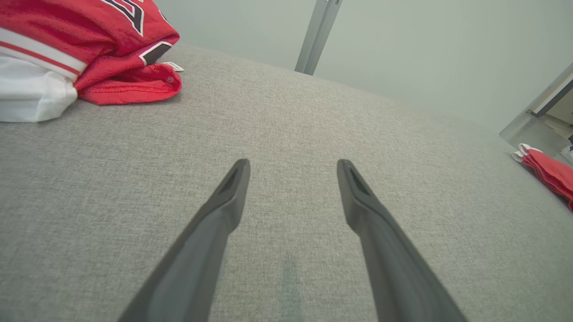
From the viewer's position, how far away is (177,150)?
0.180 meters

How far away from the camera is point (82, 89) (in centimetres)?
18.5

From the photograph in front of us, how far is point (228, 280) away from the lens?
0.130 meters

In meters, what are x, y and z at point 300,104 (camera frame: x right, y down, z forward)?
(0.019, -0.066, 0.293)

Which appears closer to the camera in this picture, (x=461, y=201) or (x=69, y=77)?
(x=69, y=77)

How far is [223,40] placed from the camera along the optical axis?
0.633 metres

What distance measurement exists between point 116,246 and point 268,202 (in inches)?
3.91

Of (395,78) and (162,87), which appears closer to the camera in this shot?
(162,87)

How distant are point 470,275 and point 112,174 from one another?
0.300m

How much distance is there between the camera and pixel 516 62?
780mm

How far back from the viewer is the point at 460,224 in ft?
0.717

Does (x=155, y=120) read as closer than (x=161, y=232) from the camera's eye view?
No

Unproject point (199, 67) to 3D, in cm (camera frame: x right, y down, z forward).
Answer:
(-11.8, -11.8, 29.5)

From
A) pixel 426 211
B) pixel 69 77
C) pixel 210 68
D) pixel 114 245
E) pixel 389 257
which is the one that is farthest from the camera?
pixel 210 68

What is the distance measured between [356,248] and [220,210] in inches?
5.11

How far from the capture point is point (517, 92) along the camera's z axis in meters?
0.873

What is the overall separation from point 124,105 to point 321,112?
0.219m

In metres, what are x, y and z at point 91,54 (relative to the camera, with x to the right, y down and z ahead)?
(-0.168, -0.087, 0.181)

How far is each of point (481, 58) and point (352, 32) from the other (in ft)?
1.672

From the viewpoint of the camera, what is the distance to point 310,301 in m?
0.136

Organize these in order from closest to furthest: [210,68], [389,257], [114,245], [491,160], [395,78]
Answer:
[389,257] → [114,245] → [210,68] → [491,160] → [395,78]

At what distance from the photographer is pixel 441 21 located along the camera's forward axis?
0.666m

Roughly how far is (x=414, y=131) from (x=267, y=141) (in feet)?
0.844
